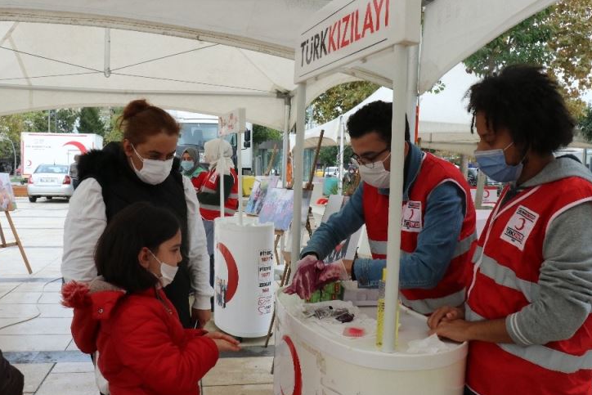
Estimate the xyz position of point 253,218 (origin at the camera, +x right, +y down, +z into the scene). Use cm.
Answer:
(-40, 20, 445)

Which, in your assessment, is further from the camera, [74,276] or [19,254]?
[19,254]

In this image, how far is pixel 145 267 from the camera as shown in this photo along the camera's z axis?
1.46 meters

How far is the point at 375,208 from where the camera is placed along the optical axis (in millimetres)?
1775

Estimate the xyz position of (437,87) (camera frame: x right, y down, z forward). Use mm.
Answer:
(2425, -1870, 8174)

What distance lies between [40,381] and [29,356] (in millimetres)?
512

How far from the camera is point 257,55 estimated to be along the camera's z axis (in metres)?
6.30

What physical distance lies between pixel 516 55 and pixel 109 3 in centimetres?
719

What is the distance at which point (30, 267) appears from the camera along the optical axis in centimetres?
643

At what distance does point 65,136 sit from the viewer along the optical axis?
779 inches

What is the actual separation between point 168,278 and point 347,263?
572 mm

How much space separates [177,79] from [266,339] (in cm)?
438

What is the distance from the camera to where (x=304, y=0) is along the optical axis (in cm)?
324

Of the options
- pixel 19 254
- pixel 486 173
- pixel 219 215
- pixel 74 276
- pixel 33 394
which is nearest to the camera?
pixel 486 173

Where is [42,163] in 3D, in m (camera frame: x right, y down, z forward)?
(-9.17, -1.21, 17.63)

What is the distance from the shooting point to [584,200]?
3.51 feet

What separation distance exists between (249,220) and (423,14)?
220 centimetres

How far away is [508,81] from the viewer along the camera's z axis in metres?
1.21

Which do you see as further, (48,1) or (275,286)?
(275,286)

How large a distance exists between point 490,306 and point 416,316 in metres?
0.37

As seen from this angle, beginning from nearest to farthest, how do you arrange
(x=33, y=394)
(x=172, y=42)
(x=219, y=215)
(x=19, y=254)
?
(x=33, y=394) → (x=219, y=215) → (x=172, y=42) → (x=19, y=254)

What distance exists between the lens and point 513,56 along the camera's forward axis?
8214 millimetres

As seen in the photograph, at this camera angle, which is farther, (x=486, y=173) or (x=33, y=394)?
(x=33, y=394)
